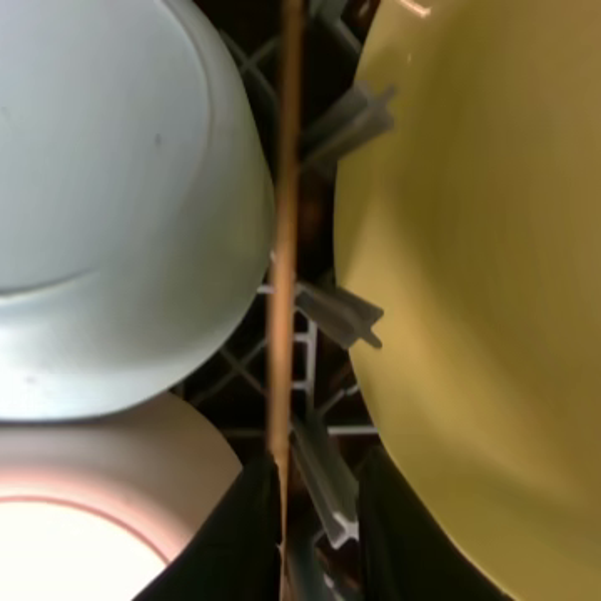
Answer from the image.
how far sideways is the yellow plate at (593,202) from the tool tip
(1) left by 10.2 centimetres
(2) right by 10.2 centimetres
2
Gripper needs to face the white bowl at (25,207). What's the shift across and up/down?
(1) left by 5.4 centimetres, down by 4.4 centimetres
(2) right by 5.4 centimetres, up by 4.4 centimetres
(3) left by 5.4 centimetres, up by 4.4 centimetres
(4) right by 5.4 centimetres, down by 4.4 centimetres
3
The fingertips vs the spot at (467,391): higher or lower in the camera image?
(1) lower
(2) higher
1
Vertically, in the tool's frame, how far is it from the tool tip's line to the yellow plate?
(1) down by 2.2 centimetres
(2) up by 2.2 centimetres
2
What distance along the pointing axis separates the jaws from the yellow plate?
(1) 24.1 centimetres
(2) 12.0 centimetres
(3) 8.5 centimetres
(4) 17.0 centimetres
2
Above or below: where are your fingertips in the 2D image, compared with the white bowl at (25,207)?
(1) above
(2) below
2
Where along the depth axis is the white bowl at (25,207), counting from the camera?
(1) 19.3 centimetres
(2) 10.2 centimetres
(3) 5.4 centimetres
2
